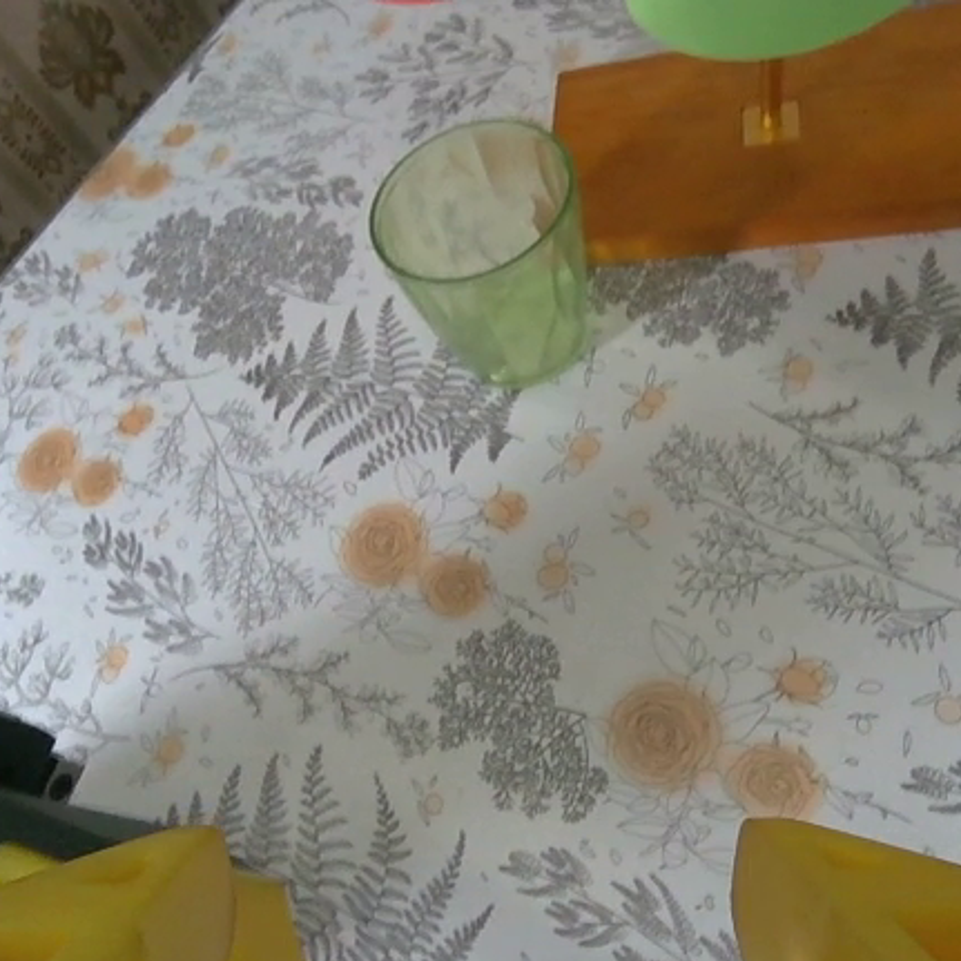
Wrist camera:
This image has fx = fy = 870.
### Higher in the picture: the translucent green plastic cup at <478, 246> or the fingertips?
the translucent green plastic cup at <478, 246>

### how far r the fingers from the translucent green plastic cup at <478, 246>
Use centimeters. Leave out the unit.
32.9

